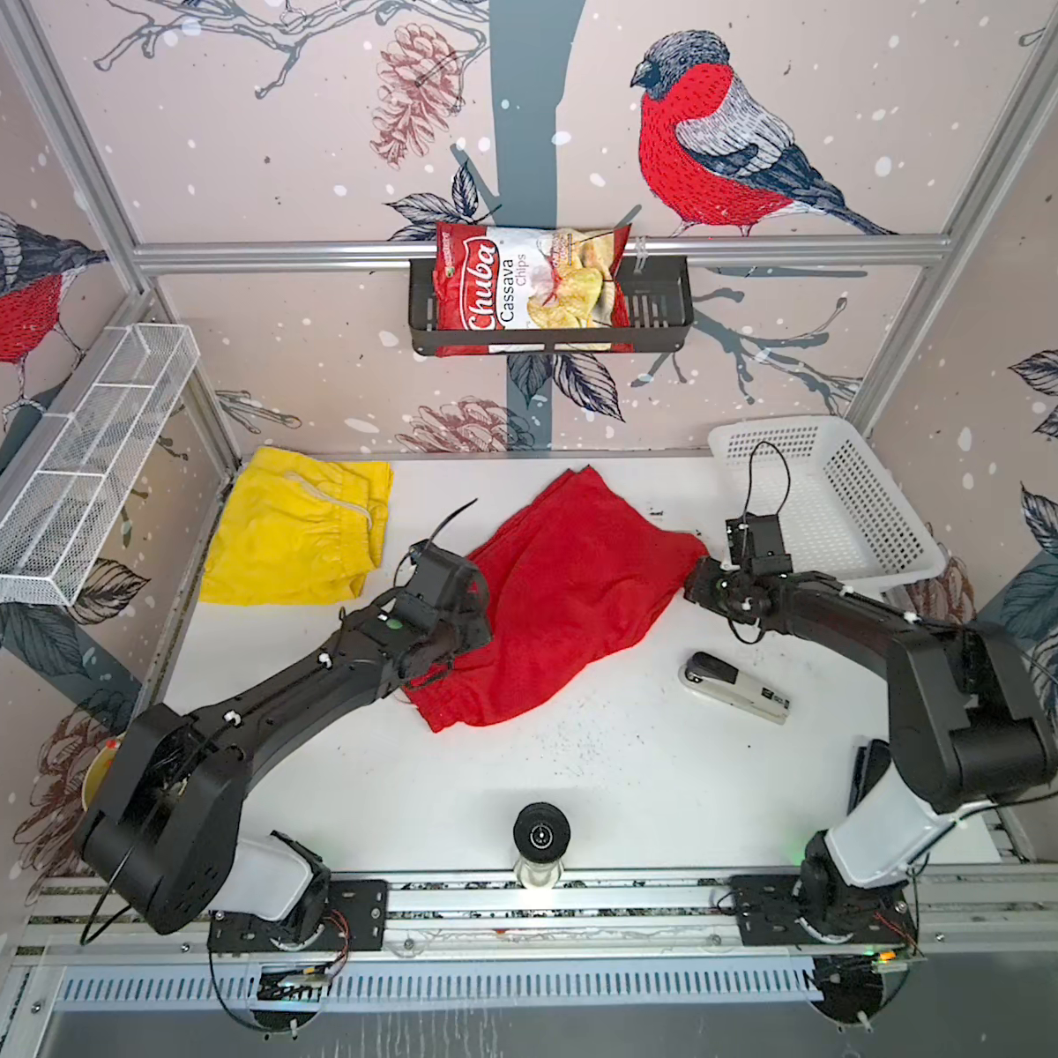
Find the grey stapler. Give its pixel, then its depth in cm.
(703, 673), 89.7 cm
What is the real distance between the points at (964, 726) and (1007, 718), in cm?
3.3
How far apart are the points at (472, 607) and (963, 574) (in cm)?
74.3
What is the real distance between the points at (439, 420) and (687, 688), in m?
0.660
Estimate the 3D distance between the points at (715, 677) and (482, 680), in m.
0.327
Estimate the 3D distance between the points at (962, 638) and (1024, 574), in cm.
44.4
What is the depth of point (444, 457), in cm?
129.0
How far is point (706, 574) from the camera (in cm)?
89.3
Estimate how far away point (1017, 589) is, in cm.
85.4
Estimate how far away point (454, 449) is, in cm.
129.1
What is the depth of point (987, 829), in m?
0.811
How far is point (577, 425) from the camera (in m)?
1.256
